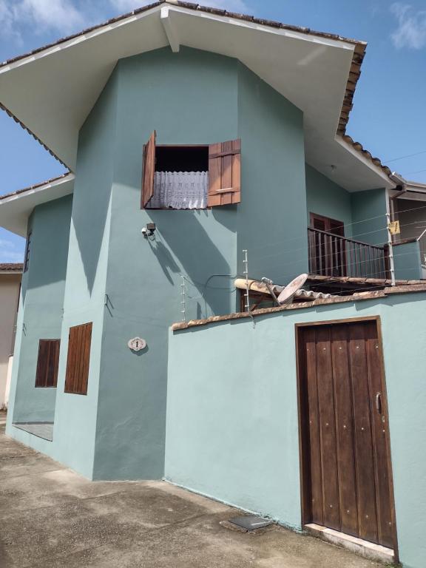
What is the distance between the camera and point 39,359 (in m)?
13.3

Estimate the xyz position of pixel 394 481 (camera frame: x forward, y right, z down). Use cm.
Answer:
(420, 169, 185)

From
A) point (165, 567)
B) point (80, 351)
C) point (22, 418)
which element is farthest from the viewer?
point (22, 418)

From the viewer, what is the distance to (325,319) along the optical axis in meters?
5.15

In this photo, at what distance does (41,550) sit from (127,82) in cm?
816

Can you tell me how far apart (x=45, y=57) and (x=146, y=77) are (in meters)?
1.98

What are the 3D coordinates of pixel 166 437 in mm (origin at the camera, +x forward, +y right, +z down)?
(7598, -780, 2591)

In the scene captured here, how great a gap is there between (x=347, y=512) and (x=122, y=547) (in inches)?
92.6

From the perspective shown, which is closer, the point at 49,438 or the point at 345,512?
the point at 345,512

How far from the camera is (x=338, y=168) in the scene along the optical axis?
41.9 feet

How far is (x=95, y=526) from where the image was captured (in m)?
5.26

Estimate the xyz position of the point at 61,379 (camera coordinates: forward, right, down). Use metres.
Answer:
(9.76, -3.28, 2.06)

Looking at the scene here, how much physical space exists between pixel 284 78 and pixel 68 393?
800 centimetres

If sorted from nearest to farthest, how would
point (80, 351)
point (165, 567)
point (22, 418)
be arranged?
point (165, 567)
point (80, 351)
point (22, 418)

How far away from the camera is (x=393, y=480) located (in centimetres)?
420

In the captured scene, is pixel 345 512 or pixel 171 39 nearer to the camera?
pixel 345 512

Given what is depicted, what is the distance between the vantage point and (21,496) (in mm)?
6527

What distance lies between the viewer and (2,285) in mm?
20984

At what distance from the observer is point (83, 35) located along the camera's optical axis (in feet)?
28.0

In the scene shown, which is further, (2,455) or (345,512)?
(2,455)

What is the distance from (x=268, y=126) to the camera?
9.60 metres

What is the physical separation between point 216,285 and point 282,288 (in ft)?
4.04

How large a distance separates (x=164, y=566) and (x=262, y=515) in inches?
65.8
